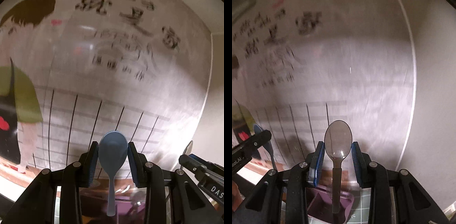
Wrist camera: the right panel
What is the distance between the metal spoon at (338,138) and the purple organiser at (319,203), measured point to point?
Answer: 23.8 centimetres
Estimate how far from the lens pixel (388,152) is.
Answer: 23.6 centimetres
By how much does the camera's distance to the purple organiser at (319,203) exceed its distance to pixel (284,40)?
Answer: 4.7 centimetres
Camera distance of the metal spoon at (338,138)?
Answer: 13.0 centimetres
I need to know if pixel (308,105) is closer than 50 centimetres to the camera. Return a boolean.
Answer: true
I want to know how far pixel (266,89) is from the camera.
Answer: 19.4 centimetres
What distance separates pixel (342,62) from the camera?
Answer: 17.5 centimetres
What distance is pixel (379,83) from the camera at?
Answer: 18.4 centimetres
